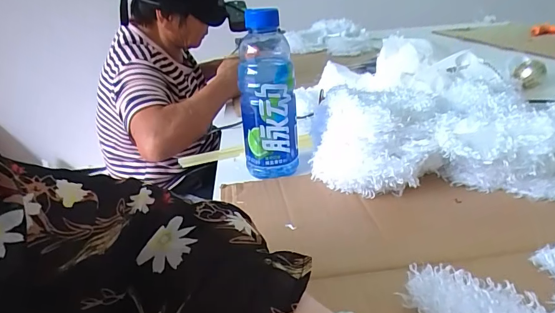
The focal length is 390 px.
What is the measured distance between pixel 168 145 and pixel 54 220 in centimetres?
52.9

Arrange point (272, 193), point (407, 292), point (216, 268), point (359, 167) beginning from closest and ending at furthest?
point (216, 268) → point (407, 292) → point (359, 167) → point (272, 193)

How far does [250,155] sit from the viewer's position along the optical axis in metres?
0.521

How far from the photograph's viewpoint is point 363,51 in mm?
1342

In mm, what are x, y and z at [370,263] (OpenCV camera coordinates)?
(82, 95, 353)

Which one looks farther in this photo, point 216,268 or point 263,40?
point 263,40

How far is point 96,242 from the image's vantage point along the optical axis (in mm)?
222

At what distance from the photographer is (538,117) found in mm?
446

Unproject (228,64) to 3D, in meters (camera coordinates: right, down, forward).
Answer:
(-0.111, -0.209, 0.887)

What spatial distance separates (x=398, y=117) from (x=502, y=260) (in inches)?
6.91

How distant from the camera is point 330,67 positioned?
0.866 metres

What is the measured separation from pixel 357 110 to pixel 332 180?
8.6cm

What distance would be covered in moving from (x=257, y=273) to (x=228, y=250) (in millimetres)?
25

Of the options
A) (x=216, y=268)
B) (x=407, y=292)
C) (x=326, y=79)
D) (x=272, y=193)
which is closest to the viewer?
(x=216, y=268)

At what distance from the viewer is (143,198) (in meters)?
0.257

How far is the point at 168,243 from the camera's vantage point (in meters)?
0.243

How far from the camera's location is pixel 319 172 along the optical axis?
46.8 cm

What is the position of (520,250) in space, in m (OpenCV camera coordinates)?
(0.220, 0.085, 0.364)

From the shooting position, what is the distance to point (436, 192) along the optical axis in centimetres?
46.0

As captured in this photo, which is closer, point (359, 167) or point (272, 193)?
point (359, 167)

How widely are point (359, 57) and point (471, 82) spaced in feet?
2.663

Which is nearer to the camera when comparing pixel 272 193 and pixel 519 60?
pixel 272 193

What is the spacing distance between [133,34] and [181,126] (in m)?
0.306
